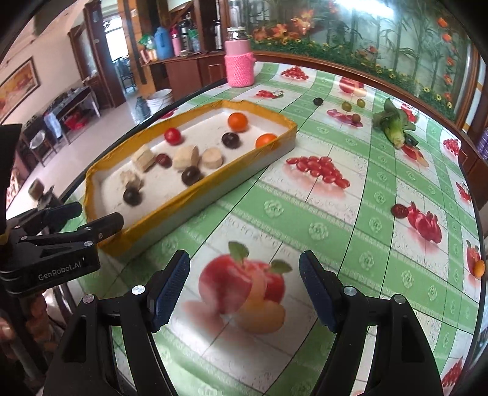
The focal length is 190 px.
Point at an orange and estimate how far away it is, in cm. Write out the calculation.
Location: (238, 120)
Edge pixels: (227, 122), (248, 122)
Apparent size = 248 - 227 = 21 px
Physical size ~ 3.3 cm
Distance from the camera = focal length * physical size / apparent size = 190 * 3.3 / 21 = 29.9 cm
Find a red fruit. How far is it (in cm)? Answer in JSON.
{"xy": [224, 284], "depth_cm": 16.3}
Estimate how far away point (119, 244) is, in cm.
14.8
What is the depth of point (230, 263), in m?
0.175
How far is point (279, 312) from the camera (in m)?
0.145
